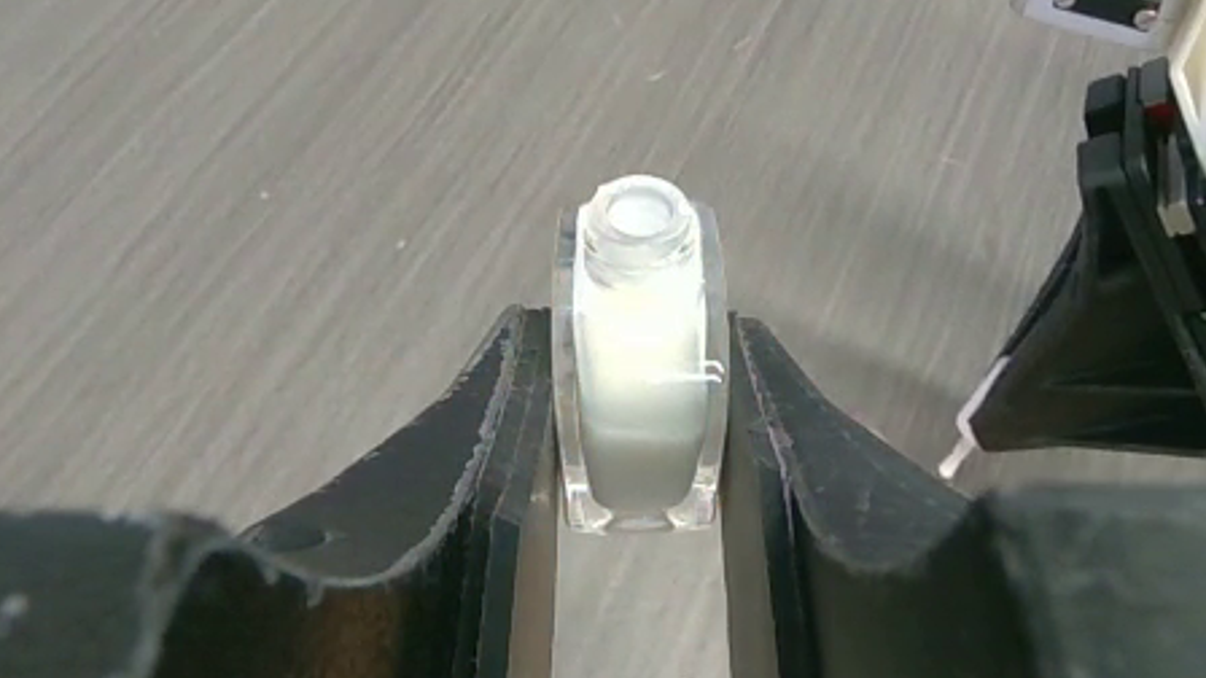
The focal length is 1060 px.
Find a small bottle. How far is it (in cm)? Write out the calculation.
Location: (642, 308)
Opposite edges: (555, 353), (725, 353)
Apparent size = 725 - 555 = 170 px
Real size ≈ 1.9 cm
Depth = focal length · real size / apparent size = 1060 · 1.9 / 170 = 11.8 cm
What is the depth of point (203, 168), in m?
0.448
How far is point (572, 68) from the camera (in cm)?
49.4
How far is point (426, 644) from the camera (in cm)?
6.2
